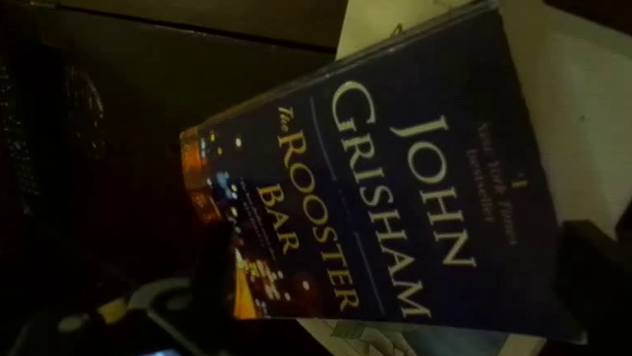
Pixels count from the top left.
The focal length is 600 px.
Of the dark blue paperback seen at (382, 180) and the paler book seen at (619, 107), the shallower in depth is the paler book.
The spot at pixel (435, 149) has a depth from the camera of 20 centimetres.
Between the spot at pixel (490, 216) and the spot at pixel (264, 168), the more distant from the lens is the spot at pixel (264, 168).
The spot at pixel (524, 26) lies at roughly 18 centimetres from the camera.
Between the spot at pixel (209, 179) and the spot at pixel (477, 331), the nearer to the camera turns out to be the spot at pixel (477, 331).
